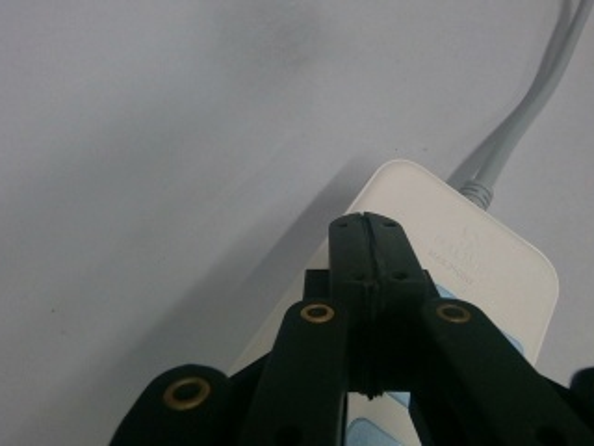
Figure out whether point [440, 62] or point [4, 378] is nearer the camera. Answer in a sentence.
In the comparison between point [4, 378] and point [440, 62], the closer to the camera is point [4, 378].

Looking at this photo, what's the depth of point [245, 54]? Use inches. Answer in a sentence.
The estimated depth of point [245, 54] from the camera is 6.8 inches.

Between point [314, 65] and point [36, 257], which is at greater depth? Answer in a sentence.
As for point [314, 65] and point [36, 257], the farther away is point [314, 65].

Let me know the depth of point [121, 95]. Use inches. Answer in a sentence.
The camera is separated from point [121, 95] by 6.2 inches.

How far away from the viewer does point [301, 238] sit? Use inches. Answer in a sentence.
The distance between the lens and point [301, 238] is 5.8 inches.

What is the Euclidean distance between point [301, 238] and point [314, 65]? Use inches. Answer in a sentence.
A string stretched from point [301, 238] to point [314, 65] would measure 3.2 inches.

